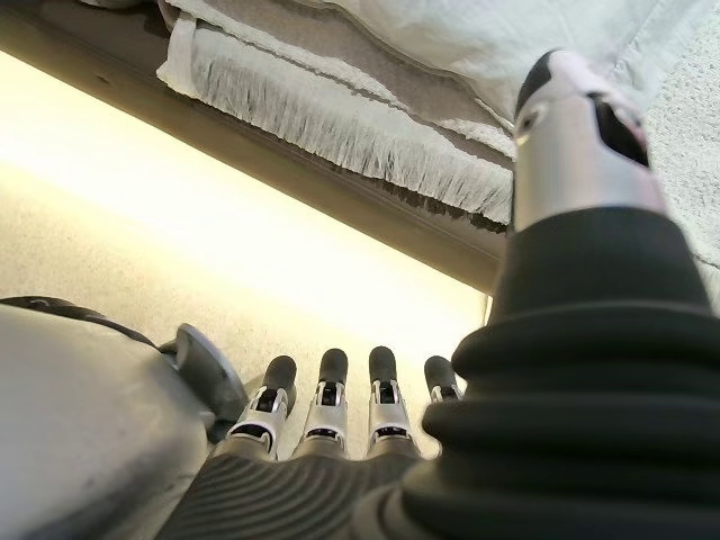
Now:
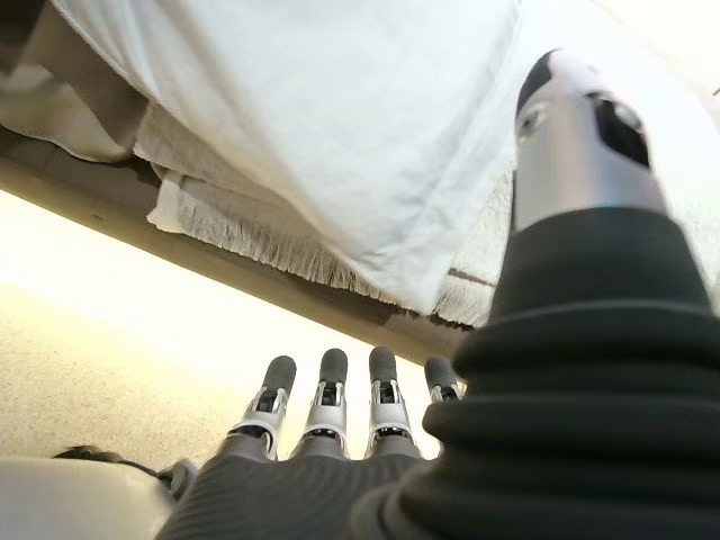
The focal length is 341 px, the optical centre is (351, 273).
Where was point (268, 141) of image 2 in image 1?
out of view
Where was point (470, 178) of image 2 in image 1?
[552, 28]
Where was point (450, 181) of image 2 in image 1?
[527, 29]
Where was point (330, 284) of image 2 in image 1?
[363, 172]
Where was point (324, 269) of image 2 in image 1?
[358, 153]
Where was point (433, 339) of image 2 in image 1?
[472, 243]
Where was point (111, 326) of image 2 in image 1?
[125, 217]
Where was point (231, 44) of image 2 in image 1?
out of view
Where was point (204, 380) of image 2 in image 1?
[223, 279]
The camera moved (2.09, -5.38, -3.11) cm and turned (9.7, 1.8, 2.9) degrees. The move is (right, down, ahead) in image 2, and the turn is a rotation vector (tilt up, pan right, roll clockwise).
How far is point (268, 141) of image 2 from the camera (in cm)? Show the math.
In image 1: out of view, so can't triangulate
Estimated depth ≈ 28.2 cm
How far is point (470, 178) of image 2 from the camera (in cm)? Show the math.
In image 1: (552, 28)
Lens distortion: small
Corrected for the turn = (552, 28) rotated by (-9.7, -1.8, -2.9) degrees = (509, 102)
Shift in y = 102 - 178 = -76 px
Pixels from centre = 102 - 273 = -171 px
Depth = (focal length · move down - pixels from centre · move ahead) / shift = (341 · (-5.38) - (-171) · (-3.11)) / (-76) = (-1834.58 - 531.81) / (-76) = -2366.39 / (-76) = 31.1 cm
